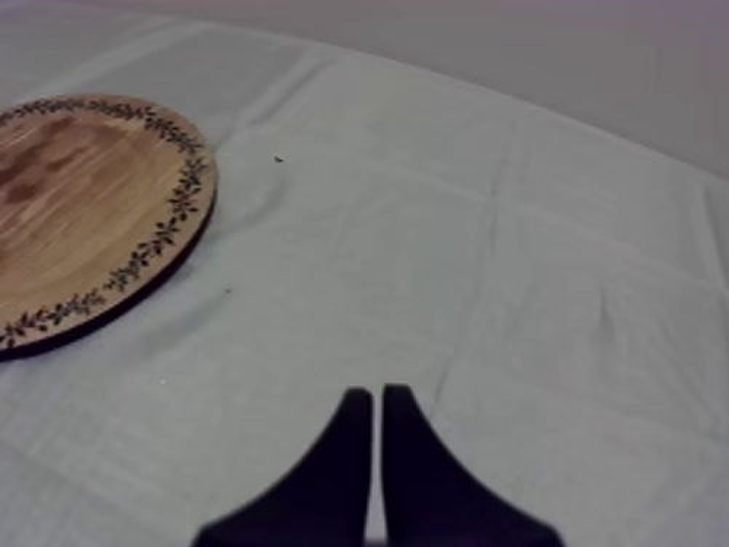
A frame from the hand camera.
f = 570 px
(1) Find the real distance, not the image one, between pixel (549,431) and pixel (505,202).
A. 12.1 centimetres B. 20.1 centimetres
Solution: B
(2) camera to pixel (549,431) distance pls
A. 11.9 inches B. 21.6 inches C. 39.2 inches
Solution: A
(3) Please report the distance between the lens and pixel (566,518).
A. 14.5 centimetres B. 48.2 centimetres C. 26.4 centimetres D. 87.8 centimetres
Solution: C
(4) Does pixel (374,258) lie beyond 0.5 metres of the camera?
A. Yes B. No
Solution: B
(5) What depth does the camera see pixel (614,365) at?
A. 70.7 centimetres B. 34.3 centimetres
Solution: B
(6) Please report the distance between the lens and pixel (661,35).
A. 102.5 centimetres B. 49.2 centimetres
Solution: B
